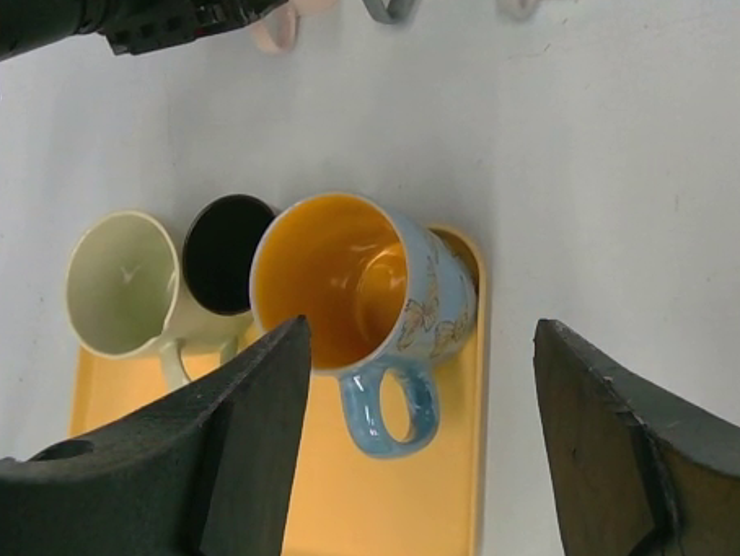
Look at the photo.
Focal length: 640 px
How far does the point at (597, 264) sit from the point at (633, 82)? (in inches) Leave out the unit.
4.4
How far does the point at (628, 320) sit from the point at (170, 408)? (in inches) Leave out the unit.
12.0
How far does the point at (533, 393) sit from the point at (561, 305)? (in inches) Leave out the unit.
2.1
Depth estimate for the point at (533, 393), please. (in inches) Leave out the unit.
14.3
How far is the point at (597, 264) from where the picture was taken? (in inches) Leave out the unit.
14.1
What depth would a depth sensor at the camera report for the point at (561, 305)? (in inches) Leave out the unit.
14.3
What depth does the camera see the point at (612, 93) at? (in inches) Leave out the unit.
14.5
